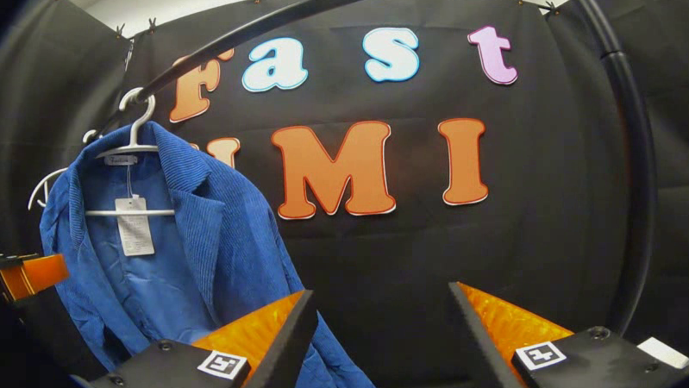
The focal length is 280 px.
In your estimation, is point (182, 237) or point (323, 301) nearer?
point (182, 237)

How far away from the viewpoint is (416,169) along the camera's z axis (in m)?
0.859

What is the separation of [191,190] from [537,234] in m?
1.066

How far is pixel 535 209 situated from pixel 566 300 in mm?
534

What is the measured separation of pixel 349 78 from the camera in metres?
0.854

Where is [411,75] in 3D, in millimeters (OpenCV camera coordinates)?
(226, -463, 855)

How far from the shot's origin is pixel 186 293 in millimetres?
348

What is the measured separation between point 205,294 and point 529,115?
1141 millimetres

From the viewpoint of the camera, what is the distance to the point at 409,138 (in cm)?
85.7

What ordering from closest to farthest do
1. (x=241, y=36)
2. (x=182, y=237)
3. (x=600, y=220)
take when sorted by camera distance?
(x=241, y=36) → (x=182, y=237) → (x=600, y=220)

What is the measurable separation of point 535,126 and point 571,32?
0.645 m

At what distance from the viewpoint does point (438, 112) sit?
2.799 ft

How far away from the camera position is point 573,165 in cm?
84.1

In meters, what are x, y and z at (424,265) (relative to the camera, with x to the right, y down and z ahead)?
(0.261, 0.274, 0.870)

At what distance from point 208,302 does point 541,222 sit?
1056 millimetres

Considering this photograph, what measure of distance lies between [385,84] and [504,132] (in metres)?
0.472

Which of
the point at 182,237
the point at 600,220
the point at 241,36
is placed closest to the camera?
the point at 241,36

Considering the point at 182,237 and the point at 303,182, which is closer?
the point at 182,237

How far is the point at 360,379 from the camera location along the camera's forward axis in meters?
0.422

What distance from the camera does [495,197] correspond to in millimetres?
852

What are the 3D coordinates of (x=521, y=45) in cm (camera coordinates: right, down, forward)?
(74.7, -71.7, 84.3)

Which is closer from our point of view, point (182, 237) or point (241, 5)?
point (182, 237)

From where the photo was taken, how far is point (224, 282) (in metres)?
0.362
